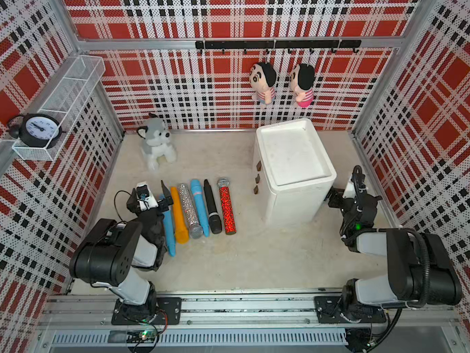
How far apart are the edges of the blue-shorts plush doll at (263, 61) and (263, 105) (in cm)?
16.6
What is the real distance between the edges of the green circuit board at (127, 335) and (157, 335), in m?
0.11
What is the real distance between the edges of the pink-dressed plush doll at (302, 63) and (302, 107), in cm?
16.9
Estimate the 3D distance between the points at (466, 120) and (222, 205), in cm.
79.2
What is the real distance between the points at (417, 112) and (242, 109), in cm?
69.0
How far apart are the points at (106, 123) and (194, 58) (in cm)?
52.3
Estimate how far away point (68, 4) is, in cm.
82.7
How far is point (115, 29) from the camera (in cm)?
88.8
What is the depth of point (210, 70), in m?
1.03
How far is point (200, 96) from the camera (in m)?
1.15
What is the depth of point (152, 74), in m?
1.04
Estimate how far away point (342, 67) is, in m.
1.03
